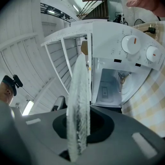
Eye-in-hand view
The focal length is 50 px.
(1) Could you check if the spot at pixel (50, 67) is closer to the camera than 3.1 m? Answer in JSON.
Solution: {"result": true}
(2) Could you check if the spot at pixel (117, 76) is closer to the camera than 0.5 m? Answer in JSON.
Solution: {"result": true}
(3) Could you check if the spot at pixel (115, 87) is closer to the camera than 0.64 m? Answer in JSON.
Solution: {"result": true}
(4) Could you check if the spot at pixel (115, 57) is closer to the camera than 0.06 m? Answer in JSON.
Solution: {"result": false}
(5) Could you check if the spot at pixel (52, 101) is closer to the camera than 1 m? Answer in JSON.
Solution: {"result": false}
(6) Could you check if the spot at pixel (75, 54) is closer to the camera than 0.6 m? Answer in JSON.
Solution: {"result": false}
